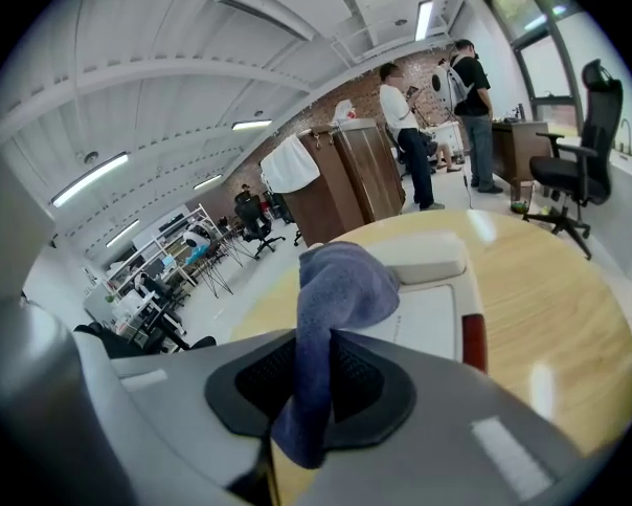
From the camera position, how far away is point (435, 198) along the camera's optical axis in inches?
62.25

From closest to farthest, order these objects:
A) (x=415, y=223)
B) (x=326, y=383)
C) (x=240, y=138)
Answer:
(x=326, y=383), (x=415, y=223), (x=240, y=138)

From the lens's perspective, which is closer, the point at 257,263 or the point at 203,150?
the point at 257,263

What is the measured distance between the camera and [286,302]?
0.957 feet

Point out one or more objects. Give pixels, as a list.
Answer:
- blue cloth (340, 287)

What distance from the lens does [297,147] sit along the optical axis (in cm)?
60.6

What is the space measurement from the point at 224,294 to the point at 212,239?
34.85 inches

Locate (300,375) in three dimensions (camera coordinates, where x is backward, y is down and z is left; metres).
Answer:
(-0.084, 0.076, 0.009)

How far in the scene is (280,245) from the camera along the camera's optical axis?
110.31 inches

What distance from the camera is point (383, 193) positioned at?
3.657 ft

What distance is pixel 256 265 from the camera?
256.1cm

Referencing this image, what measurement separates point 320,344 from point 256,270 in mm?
2496

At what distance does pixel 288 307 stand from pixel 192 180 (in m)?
5.69

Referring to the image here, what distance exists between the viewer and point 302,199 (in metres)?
0.85

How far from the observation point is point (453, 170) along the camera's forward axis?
1.91 metres

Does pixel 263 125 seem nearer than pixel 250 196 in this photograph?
No

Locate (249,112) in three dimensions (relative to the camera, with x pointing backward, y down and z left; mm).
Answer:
(-2681, -3175, 1506)

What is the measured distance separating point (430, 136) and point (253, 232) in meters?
3.46
